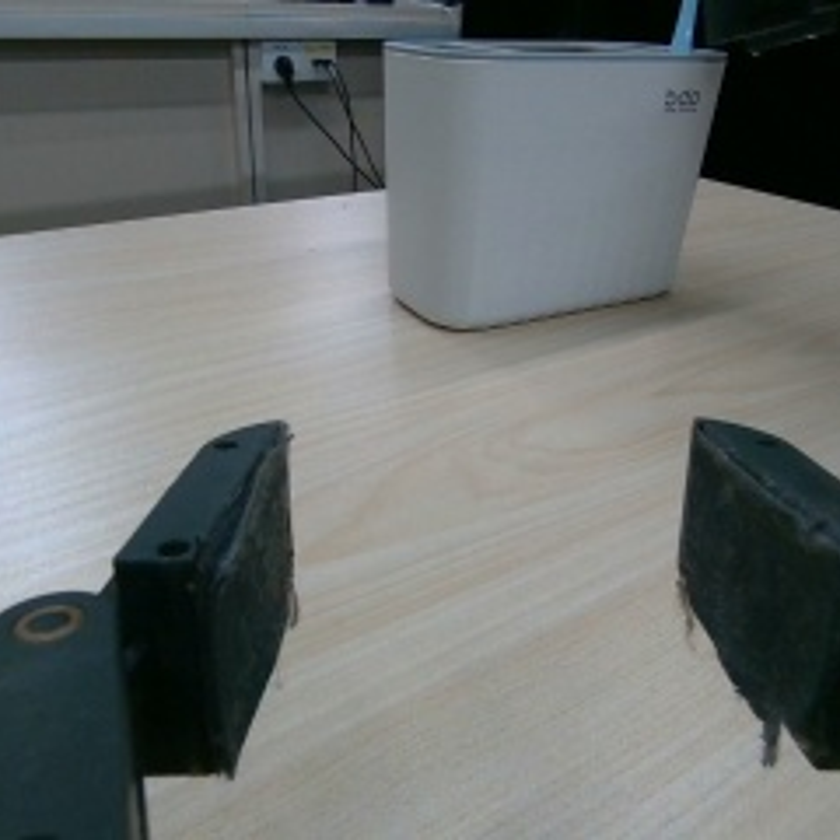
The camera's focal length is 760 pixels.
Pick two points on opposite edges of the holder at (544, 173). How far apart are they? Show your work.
True size ≈ 14.7 cm
Opposite edges: (386, 193), (705, 145)
Size in pixels = √((705 − 386)² + (193 − 145)²) = 323 px
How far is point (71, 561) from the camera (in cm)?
19.5
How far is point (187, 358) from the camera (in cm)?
30.4
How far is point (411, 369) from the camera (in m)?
0.305
